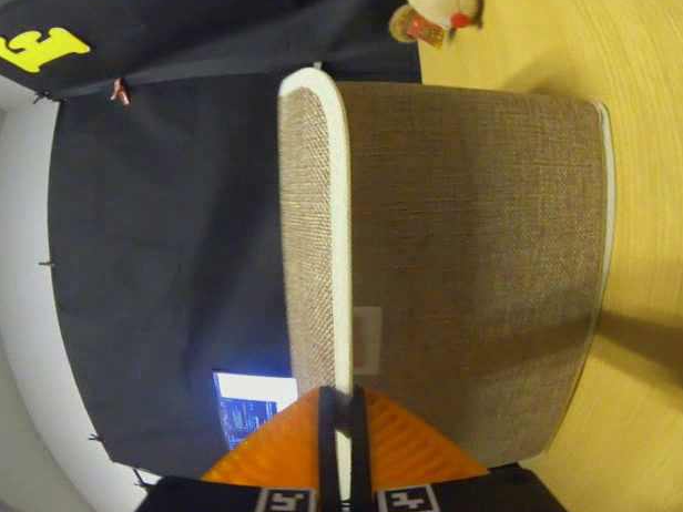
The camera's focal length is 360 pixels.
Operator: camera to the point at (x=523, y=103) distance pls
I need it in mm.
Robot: 133 mm
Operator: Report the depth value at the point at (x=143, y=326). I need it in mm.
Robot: 1134 mm
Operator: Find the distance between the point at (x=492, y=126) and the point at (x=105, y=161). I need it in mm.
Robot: 1398 mm
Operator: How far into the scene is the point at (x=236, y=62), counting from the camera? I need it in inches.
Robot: 38.6 in
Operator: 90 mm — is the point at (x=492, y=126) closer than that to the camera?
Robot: No
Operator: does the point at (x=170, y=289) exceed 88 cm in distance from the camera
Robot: Yes
